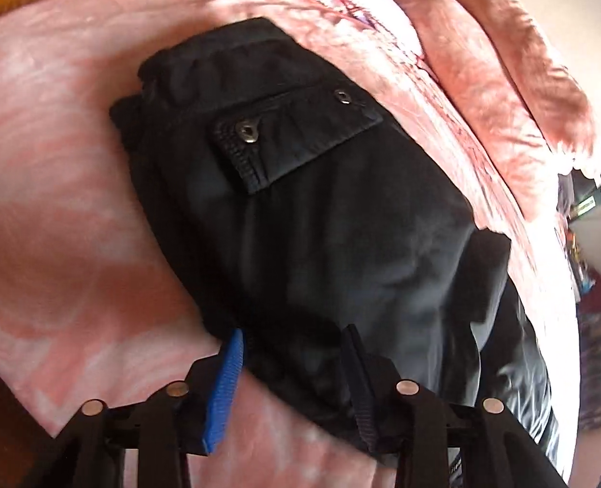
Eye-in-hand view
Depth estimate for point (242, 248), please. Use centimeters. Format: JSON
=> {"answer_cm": 12.1}
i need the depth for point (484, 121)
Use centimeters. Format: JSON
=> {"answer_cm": 52.5}
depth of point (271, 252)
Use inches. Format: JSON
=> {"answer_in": 4.9}
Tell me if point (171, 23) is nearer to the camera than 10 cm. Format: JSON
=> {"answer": false}
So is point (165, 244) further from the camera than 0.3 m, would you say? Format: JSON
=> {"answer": false}
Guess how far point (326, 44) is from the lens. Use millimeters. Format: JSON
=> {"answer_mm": 330}
